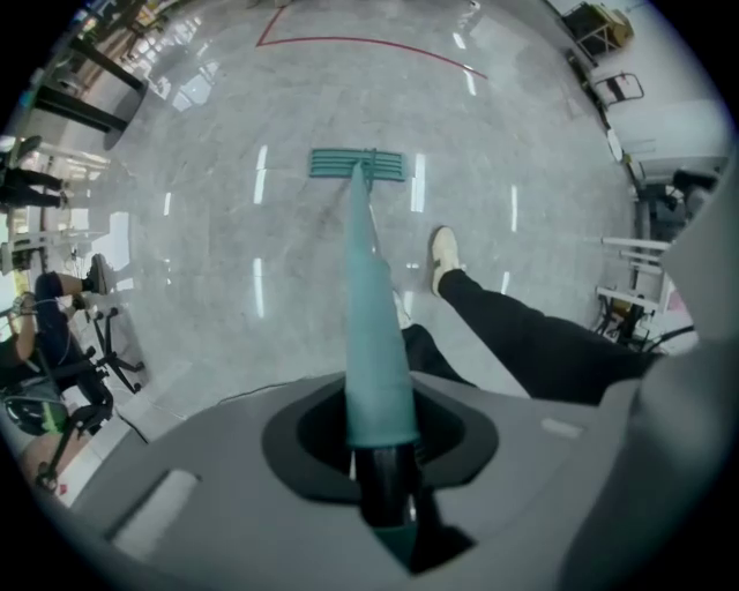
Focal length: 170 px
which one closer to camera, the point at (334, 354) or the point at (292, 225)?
point at (292, 225)
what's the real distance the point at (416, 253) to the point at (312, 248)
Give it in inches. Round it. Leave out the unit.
14
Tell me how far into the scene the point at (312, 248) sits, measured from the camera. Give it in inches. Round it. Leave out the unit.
22
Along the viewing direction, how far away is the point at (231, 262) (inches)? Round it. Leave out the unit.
21
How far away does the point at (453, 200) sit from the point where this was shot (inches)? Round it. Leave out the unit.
23
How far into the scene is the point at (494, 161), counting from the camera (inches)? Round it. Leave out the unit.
22
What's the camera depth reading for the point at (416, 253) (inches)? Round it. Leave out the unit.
24
